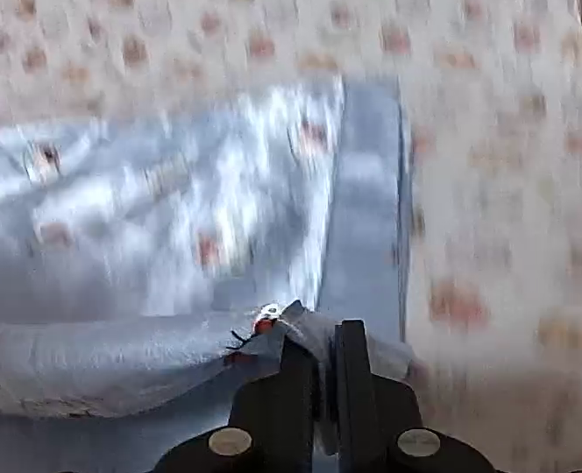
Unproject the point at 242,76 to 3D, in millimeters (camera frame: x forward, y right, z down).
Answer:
(490, -47, -149)

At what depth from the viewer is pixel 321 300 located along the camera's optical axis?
247mm

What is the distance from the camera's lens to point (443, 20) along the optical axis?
1.576ft

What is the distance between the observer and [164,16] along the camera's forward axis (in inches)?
20.29

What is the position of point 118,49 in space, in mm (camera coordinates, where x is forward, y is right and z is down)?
(521, -183, -192)

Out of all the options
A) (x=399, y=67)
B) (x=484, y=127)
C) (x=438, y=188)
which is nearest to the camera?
(x=438, y=188)

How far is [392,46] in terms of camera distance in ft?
1.606

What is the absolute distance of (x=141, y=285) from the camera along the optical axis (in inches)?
10.02

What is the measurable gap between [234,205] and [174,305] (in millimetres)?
68

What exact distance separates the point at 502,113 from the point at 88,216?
0.324 metres

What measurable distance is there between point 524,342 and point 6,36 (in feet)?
1.967

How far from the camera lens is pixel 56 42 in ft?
1.733

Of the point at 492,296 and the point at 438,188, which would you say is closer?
the point at 492,296

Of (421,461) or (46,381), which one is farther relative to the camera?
(46,381)

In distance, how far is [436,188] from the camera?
0.324 m

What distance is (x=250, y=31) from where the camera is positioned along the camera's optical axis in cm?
50.9

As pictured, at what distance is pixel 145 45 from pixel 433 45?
291 mm

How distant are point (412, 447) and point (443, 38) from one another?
18.88 inches

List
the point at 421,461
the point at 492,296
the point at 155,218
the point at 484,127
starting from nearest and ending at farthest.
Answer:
the point at 421,461 < the point at 492,296 < the point at 155,218 < the point at 484,127

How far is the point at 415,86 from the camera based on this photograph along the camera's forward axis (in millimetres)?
456

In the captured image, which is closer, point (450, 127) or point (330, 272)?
point (330, 272)

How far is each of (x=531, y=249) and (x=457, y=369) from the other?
3.73 inches

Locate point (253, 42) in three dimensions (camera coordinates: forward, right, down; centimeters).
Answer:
(50.9, -3.9, -19.1)
